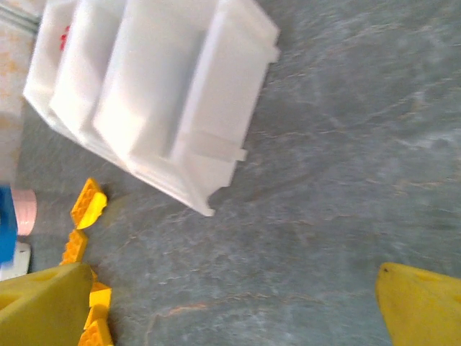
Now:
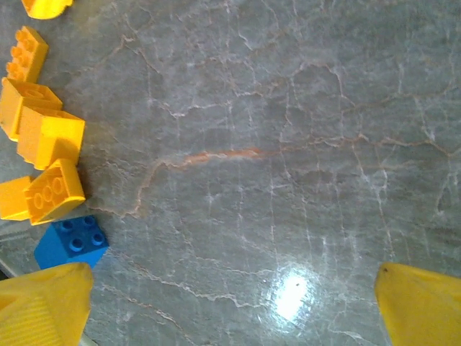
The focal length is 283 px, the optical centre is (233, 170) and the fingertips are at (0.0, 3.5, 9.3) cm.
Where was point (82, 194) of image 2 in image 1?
[111, 342]
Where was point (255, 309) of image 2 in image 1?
out of view
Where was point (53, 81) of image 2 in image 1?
[91, 261]
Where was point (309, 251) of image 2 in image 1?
out of view
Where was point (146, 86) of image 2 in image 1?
[144, 265]
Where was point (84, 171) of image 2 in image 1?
[112, 324]
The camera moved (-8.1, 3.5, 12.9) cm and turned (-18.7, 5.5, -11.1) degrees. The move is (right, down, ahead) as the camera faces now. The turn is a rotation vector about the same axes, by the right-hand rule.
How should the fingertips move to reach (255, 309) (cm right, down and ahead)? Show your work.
Same point in image 1: out of view, so can't triangulate
Estimated depth ≈ 15.5 cm
Right of the camera = (x - centre x) · depth / focal length = (255 - 233) · 15.5 / 283 = 1.2 cm
Down from the camera = (y - centre y) · depth / focal length = (309 - 170) · 15.5 / 283 = 7.6 cm
From the fingertips = (right, down, depth) - fingertips = (1.2, 7.6, 15.5) - (0.0, 3.5, 9.3) = (1.2, 4.1, 6.2) cm
If I closed now, would that point be between the fingertips? no
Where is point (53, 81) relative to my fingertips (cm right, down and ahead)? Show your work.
Same point in image 1: (91, 261)
Lens distortion: small
With the camera's turn undone = (91, 261) rotated by (18.7, -5.5, 11.1) degrees = (54, 137)
Disparity in y = 137 - 81 = 56 px
Pixels from centre = 137 - 170 = -33 px
Depth = (focal length · move down - pixels from centre · move ahead) / disparity = (283 · 3.5 - (-33) · 12.9) / 56 = (990.5 - (-425.7)) / 56 = 1416.2 / 56 = 25.3 cm
Right of the camera ≈ -16.3 cm
Down from the camera ≈ -8.1 cm
From the fingertips = (right, down, depth) - fingertips = (-16.3, -8.1, 25.3) - (0.0, 3.5, 9.3) = (-16.3, -11.6, 16.0) cm
If I closed now, would that point be between the fingertips? no
